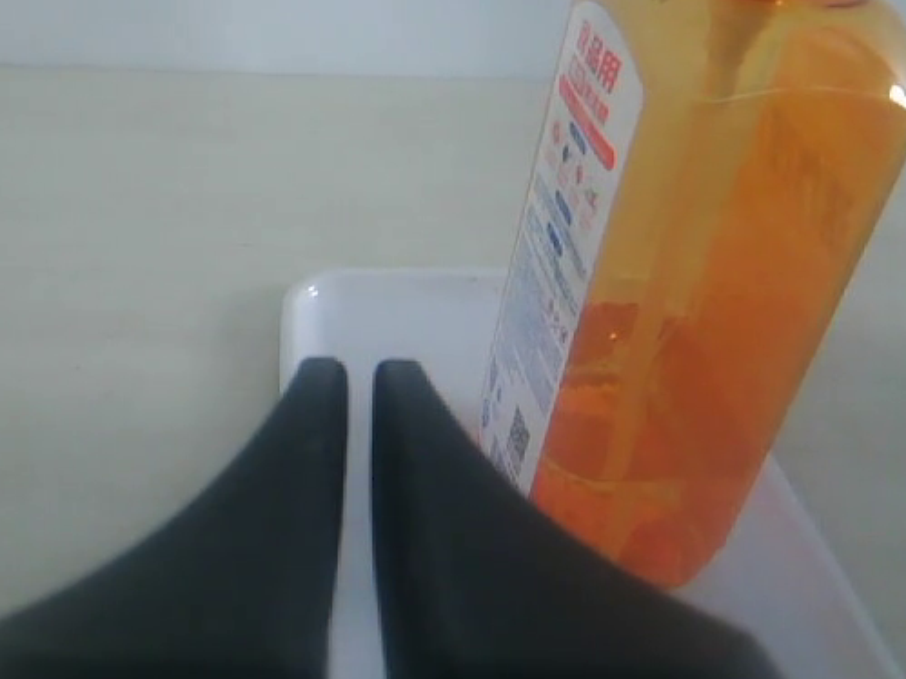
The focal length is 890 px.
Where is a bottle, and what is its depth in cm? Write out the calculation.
Location: (723, 276)
Endpoints: (549, 109), (860, 255)
Size in the image = √((860 − 549)² + (255 − 109)²) = 344 px
True size ≈ 9.7 cm
Distance from the camera = focal length × true size / size in the image = 890 × 9.7 / 344 = 25.1 cm
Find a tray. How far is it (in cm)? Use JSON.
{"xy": [396, 313], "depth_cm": 43.4}
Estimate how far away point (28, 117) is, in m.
0.593
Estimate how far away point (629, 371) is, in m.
0.265
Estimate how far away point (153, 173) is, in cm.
53.9
